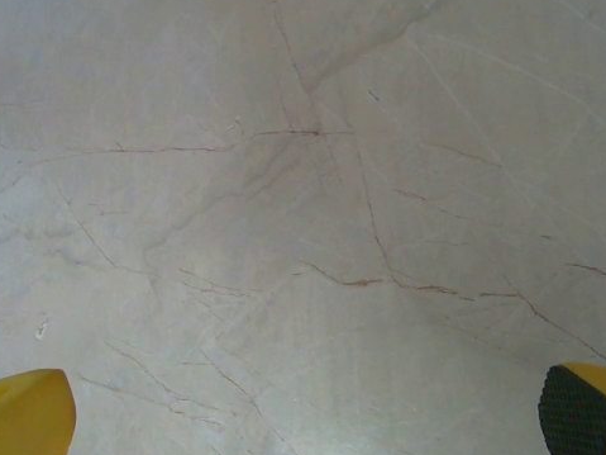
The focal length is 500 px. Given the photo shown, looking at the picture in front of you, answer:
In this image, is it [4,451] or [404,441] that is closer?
[4,451]

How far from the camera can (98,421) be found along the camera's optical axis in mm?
206

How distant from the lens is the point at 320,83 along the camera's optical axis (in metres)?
0.17

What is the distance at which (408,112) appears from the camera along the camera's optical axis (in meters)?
0.16

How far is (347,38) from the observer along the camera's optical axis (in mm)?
170

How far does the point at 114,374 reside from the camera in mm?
205

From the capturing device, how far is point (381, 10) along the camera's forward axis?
165mm

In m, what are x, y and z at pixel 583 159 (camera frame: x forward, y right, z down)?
(0.132, 0.075, -0.018)

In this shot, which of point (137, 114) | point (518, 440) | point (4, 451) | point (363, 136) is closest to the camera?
point (4, 451)

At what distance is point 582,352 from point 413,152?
7.2 cm

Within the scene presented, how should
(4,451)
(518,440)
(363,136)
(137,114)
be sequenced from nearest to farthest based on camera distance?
(4,451)
(518,440)
(363,136)
(137,114)

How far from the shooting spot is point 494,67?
0.14 metres

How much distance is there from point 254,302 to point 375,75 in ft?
0.29

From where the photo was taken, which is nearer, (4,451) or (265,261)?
(4,451)

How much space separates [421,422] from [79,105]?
20.5 centimetres

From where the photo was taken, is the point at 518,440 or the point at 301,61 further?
the point at 301,61

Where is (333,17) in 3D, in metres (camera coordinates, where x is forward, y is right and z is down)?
(0.174, 0.011, -0.075)

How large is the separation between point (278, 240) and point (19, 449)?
0.11 m

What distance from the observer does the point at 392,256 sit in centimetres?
15.4

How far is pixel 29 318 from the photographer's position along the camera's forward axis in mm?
235

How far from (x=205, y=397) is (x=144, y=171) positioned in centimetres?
9.5

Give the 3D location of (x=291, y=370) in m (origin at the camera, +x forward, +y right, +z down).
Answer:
(0.166, -0.004, 0.047)

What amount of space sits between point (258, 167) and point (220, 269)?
0.131 feet
